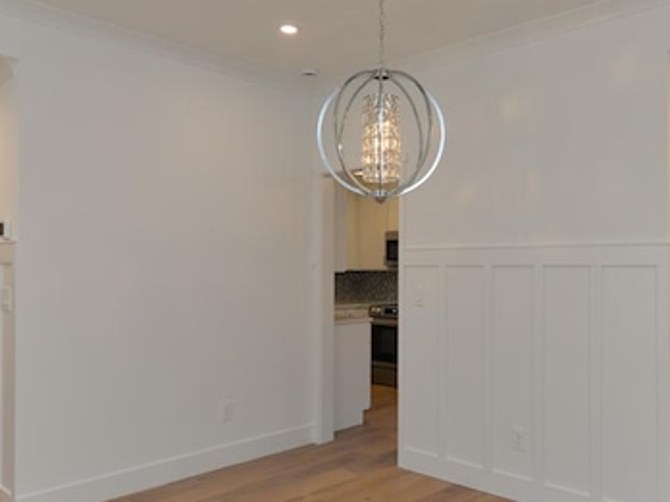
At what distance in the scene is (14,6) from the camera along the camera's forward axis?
3.39 metres

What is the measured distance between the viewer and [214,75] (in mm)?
4292

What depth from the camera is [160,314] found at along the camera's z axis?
156 inches

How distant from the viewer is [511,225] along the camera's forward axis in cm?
369

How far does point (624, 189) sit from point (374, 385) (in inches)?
190

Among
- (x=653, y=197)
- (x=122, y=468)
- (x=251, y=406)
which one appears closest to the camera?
(x=653, y=197)

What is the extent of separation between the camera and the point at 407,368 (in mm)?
4198

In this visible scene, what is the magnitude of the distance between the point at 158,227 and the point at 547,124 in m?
2.38

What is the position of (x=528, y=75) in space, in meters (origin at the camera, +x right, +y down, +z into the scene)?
(1.11, -1.00, 3.66)

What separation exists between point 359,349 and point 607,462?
2.56m

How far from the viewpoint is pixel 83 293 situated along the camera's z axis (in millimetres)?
3643

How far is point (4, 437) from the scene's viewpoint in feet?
11.5

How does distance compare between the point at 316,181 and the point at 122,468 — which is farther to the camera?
the point at 316,181

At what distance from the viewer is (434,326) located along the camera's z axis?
13.3 ft

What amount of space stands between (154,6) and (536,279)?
252 cm

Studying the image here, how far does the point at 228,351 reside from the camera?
14.2ft

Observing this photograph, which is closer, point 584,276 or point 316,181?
point 584,276

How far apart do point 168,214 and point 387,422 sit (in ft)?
9.11

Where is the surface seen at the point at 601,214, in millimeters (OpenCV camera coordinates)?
(1407, -190, 3310)

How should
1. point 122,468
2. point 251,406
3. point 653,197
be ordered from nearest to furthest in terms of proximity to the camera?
point 653,197, point 122,468, point 251,406

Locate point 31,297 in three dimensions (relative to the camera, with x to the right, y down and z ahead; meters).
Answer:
(-1.60, 0.25, 3.44)

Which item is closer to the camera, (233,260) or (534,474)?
(534,474)

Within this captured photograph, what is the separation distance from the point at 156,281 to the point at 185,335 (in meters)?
0.40
